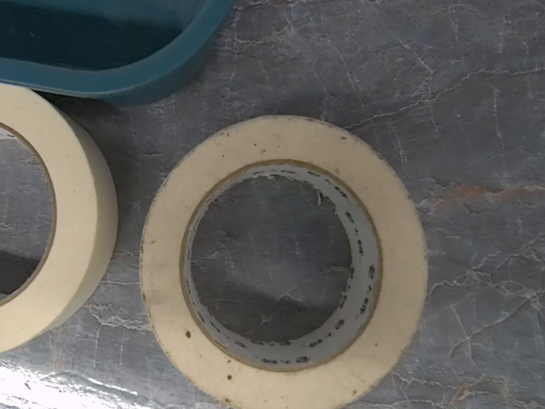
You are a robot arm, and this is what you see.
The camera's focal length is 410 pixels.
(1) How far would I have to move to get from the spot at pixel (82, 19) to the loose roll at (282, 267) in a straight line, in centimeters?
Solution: Estimated: 15.6 centimeters.
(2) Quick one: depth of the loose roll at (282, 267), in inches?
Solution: Depth: 8.3 inches.
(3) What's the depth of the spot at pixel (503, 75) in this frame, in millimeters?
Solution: Approximately 230 millimeters.
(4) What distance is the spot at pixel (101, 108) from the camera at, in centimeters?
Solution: The depth is 20.2 centimeters.
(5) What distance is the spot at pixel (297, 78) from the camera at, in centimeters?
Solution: Estimated at 21.6 centimeters.
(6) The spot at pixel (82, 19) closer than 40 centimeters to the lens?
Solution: yes
